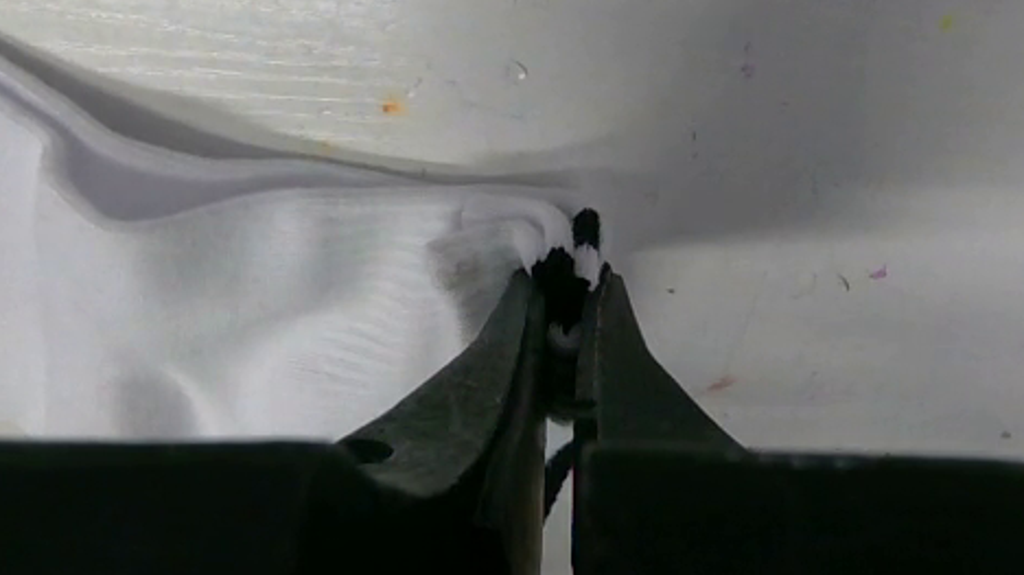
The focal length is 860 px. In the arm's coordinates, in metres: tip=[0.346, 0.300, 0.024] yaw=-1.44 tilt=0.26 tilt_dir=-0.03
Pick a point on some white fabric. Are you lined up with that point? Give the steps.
White fabric: at (90, 283)
Spot straight below the gripper: (571, 262)
Offset right in the image ≈ -0.089 m
Offset up in the image ≈ -0.003 m
Image right, in the arm's axes = (cos(yaw), sin(yaw)) = (cos(-1.44), sin(-1.44)) = (0.130, -0.991)
Image up, in the arm's axes = (-sin(yaw), cos(yaw)) = (0.991, 0.130)
Move = offset right * image right + offset up * image up = -0.089 * (0.130, -0.991) + (-0.003) * (0.991, 0.130) = (-0.015, 0.088) m
Goal = tip + move = (0.346, 0.300) + (-0.015, 0.088) = (0.331, 0.388) m
Length of the move = sqrt((-0.015)^2 + 0.088^2) = 0.089 m
Lined up (within 0.02 m)? 0.089 >= 0.02, so no
